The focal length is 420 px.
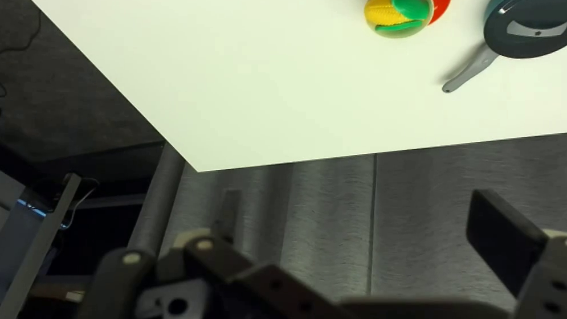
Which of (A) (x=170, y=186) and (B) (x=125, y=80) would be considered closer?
(B) (x=125, y=80)

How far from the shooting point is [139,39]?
66.3 cm

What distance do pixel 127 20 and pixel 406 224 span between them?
2.601ft

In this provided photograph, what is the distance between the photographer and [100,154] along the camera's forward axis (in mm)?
2670

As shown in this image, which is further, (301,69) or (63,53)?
(63,53)

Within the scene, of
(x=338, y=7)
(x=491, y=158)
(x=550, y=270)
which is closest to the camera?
(x=550, y=270)

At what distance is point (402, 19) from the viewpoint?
1.658ft

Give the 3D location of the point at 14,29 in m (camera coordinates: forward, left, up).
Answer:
(1.853, 1.219, 0.590)

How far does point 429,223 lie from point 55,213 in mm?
2646

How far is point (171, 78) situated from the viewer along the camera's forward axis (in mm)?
729

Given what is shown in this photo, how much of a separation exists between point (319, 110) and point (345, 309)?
67.2 cm

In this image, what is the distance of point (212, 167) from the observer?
3.158ft

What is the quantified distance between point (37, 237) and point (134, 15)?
8.704 feet

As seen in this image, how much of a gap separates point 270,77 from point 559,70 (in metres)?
0.428

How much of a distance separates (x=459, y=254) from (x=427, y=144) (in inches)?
13.14

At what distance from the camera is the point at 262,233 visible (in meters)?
1.201

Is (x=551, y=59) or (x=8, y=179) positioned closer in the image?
(x=551, y=59)

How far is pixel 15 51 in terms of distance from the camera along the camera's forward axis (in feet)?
6.481

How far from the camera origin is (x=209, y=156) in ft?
3.039

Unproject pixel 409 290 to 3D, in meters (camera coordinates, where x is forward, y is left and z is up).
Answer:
(0.979, -0.290, -0.302)

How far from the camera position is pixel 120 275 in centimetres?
10.2

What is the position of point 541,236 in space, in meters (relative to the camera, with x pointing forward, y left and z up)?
(0.127, -0.077, -0.023)

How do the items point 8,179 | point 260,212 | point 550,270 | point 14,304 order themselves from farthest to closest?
point 8,179 > point 14,304 > point 260,212 > point 550,270
